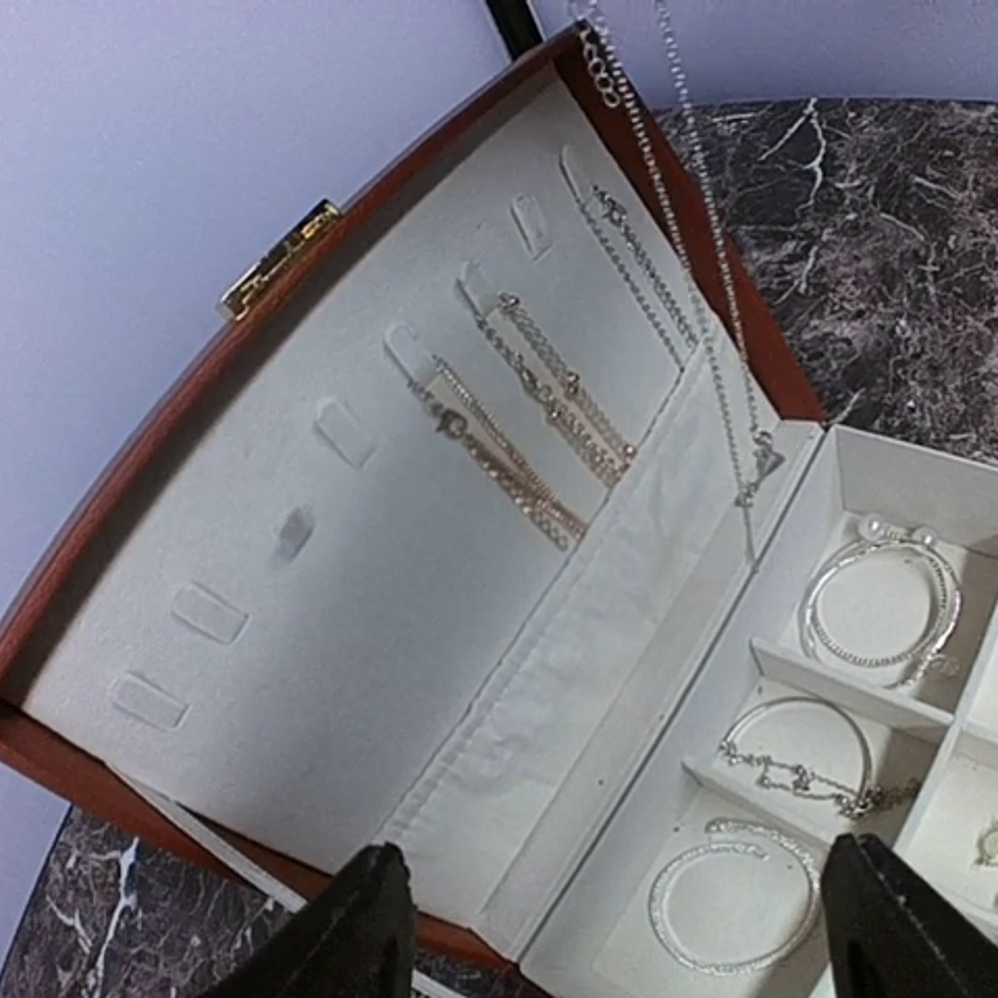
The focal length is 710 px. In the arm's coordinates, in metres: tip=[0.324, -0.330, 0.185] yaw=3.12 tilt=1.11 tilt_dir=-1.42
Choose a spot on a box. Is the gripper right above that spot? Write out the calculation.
Box: pixel (300, 639)
Going straight down, the gripper lands at: (770, 930)
Error right in the picture ≈ -0.084 m
Error up in the picture ≈ 0.057 m
Picture right, in the arm's axes = (cos(yaw), sin(yaw)) = (cos(3.12), sin(3.12)) = (-1.000, 0.022)
Picture up, in the arm's axes = (-sin(yaw), cos(yaw)) = (-0.022, -1.000)
Move = error right × picture right + error up × picture up = -0.084 × (-1.000, 0.022) + 0.057 × (-0.022, -1.000) = (0.083, -0.059) m
Target = tip + move = (0.324, -0.330) + (0.083, -0.059) = (0.407, -0.389) m
Length of the move = √(0.083² + (-0.059)²) = 0.102 m
Lined up (within 0.02 m)? 0.102 ≥ 0.02, so no
